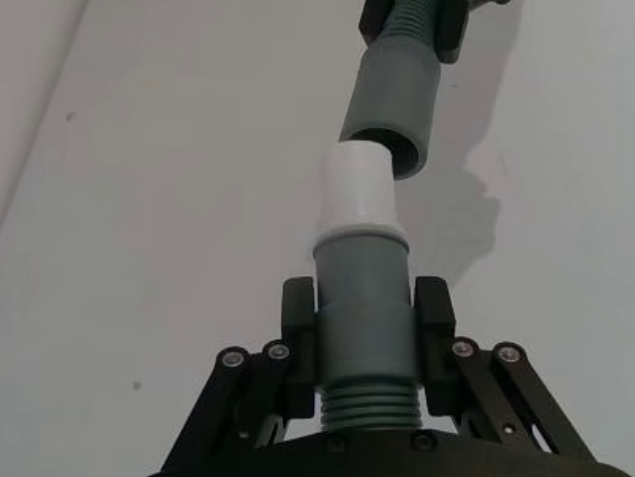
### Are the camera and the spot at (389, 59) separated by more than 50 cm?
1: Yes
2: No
2

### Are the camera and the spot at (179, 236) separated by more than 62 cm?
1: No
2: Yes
1

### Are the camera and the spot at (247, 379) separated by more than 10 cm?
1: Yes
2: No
1

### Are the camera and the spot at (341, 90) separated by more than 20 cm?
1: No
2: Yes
2

